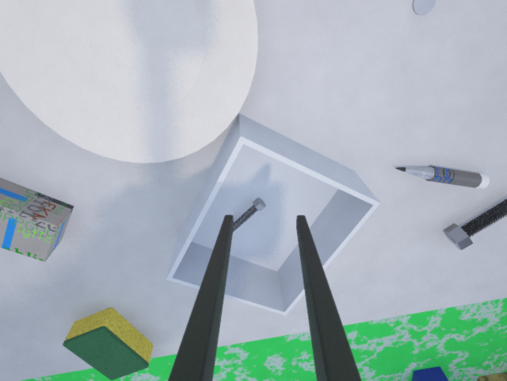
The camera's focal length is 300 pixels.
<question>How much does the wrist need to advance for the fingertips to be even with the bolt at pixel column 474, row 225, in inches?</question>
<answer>5.6</answer>
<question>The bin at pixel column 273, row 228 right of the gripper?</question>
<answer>yes</answer>
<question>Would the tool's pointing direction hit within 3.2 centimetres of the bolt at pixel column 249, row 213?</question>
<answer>no</answer>
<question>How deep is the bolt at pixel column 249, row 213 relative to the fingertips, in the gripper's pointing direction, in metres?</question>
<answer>0.118</answer>
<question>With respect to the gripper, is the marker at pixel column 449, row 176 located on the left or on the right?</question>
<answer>right</answer>
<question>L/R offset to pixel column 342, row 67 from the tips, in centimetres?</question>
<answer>right 6.6</answer>
